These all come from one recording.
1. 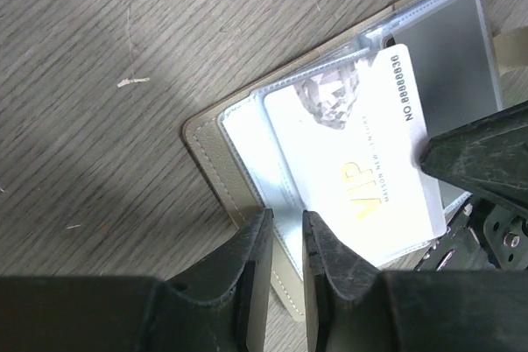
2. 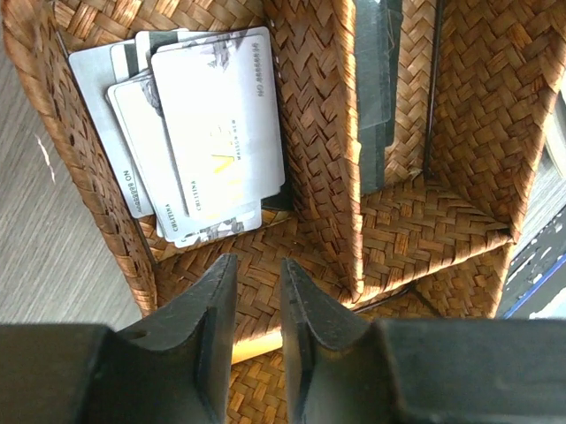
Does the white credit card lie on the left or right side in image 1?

right

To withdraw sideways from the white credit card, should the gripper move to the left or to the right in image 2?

right

